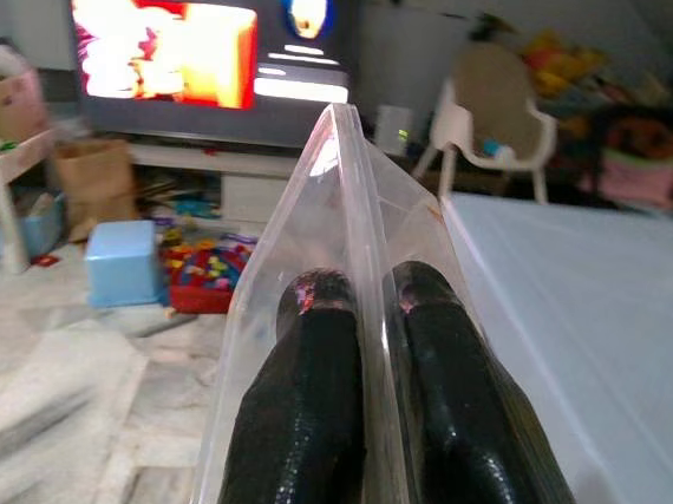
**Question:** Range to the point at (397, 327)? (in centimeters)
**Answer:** 7.9

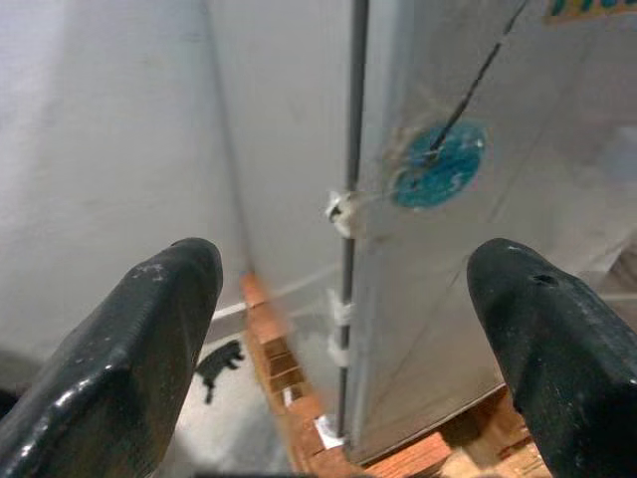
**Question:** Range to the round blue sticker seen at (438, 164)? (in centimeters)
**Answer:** 25.9

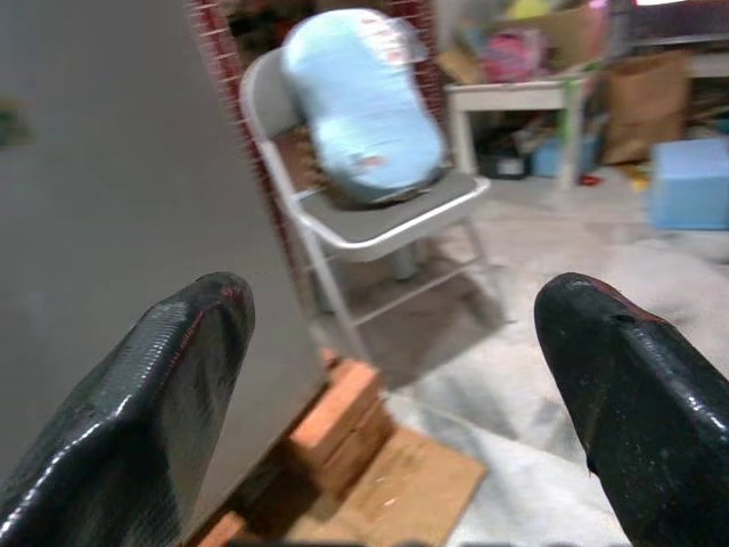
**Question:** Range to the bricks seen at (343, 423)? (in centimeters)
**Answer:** 85.7

